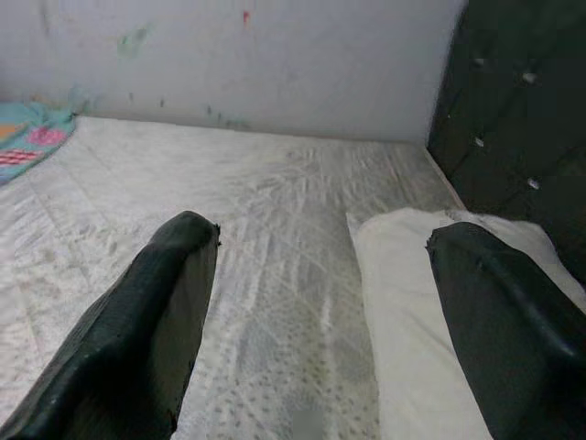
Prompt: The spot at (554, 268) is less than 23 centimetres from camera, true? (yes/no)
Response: no

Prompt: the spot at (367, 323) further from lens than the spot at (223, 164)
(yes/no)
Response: no

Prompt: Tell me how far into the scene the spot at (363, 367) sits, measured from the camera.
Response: 55.9 centimetres

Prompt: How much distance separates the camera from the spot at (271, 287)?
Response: 68.2 centimetres

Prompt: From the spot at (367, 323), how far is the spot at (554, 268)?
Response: 28.2 centimetres

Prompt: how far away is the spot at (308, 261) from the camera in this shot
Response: 75.4 centimetres

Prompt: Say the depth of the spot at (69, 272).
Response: 67.3 centimetres

